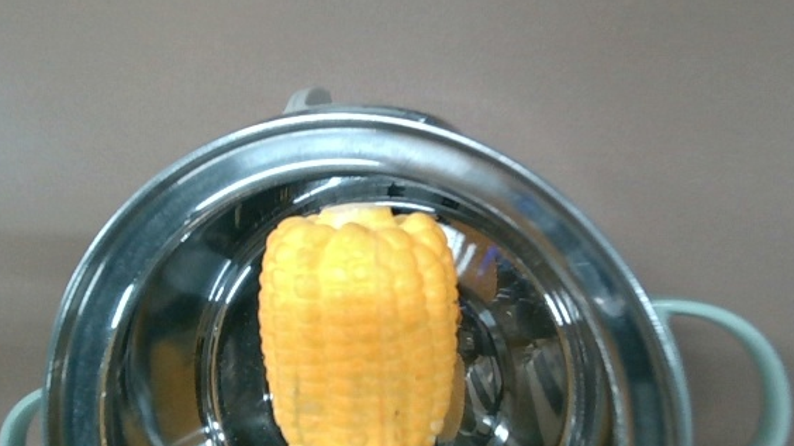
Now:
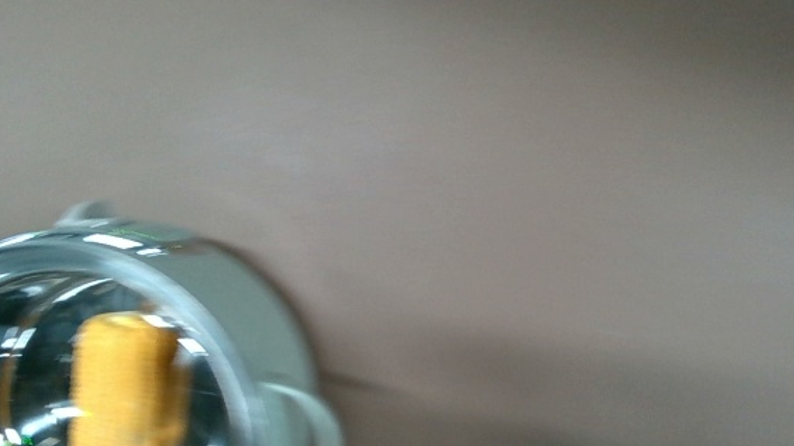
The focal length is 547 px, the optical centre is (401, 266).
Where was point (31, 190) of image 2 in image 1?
[196, 132]
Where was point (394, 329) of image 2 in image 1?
[707, 241]
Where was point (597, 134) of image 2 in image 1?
out of view
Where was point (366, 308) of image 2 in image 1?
[662, 217]
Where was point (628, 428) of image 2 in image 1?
out of view
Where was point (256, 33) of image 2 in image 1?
out of view
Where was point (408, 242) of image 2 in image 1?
[712, 116]
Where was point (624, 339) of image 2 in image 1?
out of view
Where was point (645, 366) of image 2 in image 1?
out of view
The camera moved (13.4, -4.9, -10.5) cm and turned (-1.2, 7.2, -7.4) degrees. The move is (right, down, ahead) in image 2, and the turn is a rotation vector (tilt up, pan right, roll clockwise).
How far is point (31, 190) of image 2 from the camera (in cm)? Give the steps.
Same point in image 1: (196, 132)
Lens distortion: small
With the camera's turn undone = (196, 132) rotated by (1.2, -7.2, 7.4) degrees = (133, 80)
Disparity in y = 80 - 190 = -110 px
Pixels from centre = 80 - 266 = -186 px
Depth = (focal length * move down - pixels from centre * move ahead) / disparity = (547 * (-4.9) - (-186) * (-10.5)) / (-110) = (-2680.3 - 1953) / (-110) = -4633.3 / (-110) = 42.1 cm
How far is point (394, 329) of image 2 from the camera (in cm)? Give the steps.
Same point in image 1: (707, 241)
Lens distortion: small
With the camera's turn undone = (707, 241) rotated by (1.2, -7.2, 7.4) degrees = (624, 264)
Disparity in x = 624 - 394 = 230 px
Pixels from centre = 624 - 401 = 223 px
Depth = (focal length * move right - pixels from centre * move ahead) / disparity = (547 * 13.4 - 223 * (-10.5)) / 230 = (7329.8 - (-2341.5)) / 230 = 9671.3 / 230 = 42.0 cm
